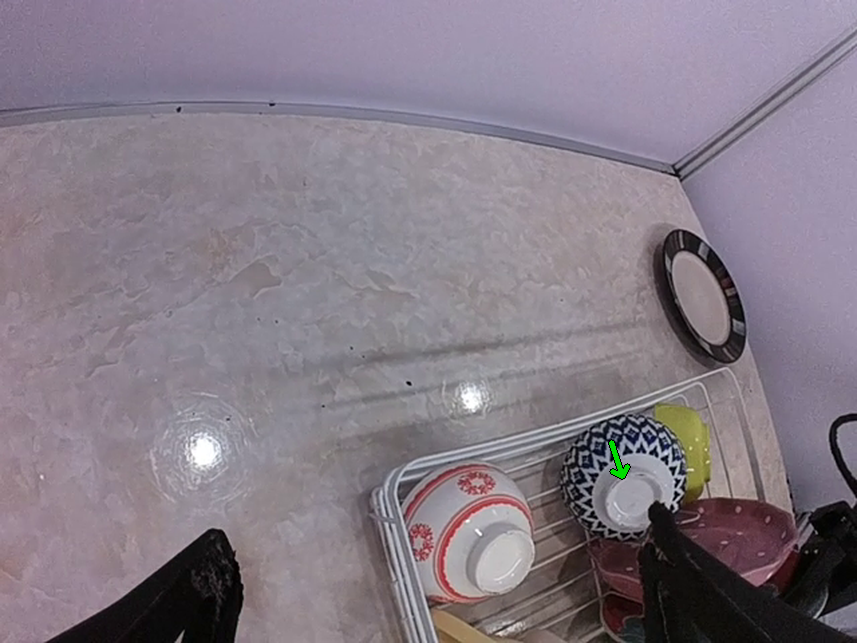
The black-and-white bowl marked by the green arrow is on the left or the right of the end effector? right
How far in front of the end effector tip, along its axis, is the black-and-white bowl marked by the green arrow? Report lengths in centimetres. ~18.5 centimeters
